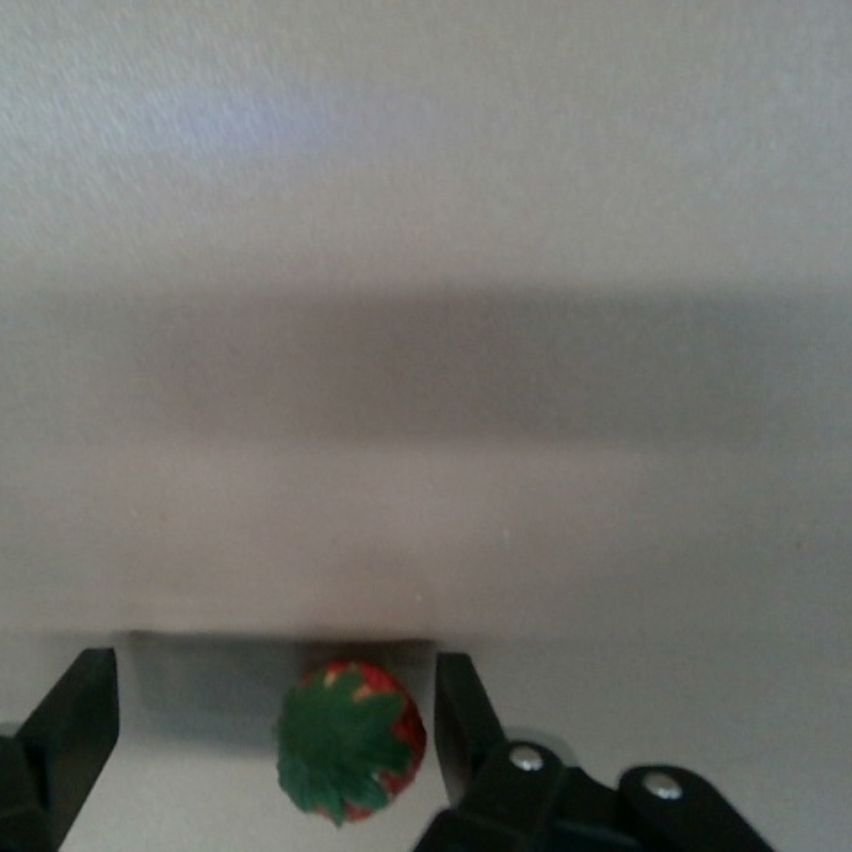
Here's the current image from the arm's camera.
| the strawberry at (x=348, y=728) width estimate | 31 millimeters |
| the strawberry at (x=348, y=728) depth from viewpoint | 134 millimeters |
